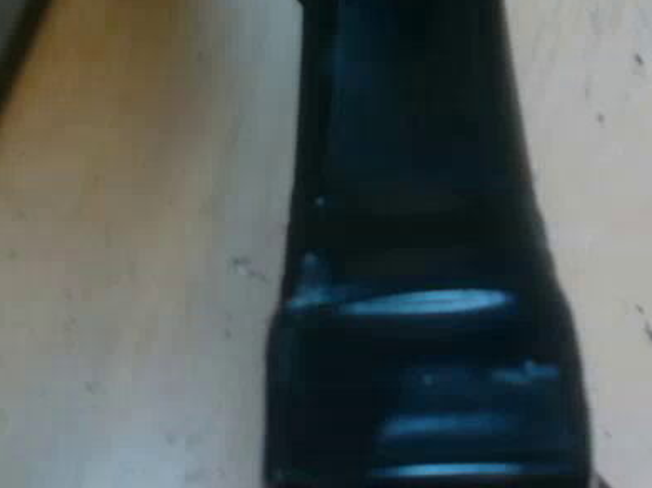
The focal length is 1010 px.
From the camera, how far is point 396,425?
87mm

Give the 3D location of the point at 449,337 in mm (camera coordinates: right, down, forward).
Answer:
(11, 8, 90)

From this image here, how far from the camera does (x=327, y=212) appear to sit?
0.324 feet

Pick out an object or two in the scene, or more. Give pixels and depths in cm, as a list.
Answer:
- handle (406, 207): 9.8 cm

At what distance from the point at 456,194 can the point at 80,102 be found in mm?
194

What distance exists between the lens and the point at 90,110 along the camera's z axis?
10.72 inches

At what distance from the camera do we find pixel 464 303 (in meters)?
0.091

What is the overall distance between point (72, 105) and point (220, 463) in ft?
0.349

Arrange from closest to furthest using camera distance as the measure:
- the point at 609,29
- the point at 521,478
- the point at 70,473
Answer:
the point at 521,478 → the point at 70,473 → the point at 609,29

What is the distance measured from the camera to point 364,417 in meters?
0.088

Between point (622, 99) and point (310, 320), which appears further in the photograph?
point (622, 99)

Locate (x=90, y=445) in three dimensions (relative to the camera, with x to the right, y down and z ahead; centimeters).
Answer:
(-5.3, 4.6, 23.1)

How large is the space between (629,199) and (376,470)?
18.5cm

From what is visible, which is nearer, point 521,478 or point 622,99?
point 521,478

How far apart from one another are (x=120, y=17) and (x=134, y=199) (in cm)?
5.8

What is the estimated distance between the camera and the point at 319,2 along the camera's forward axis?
116mm

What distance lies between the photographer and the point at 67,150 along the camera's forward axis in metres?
0.267

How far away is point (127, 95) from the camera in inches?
10.79
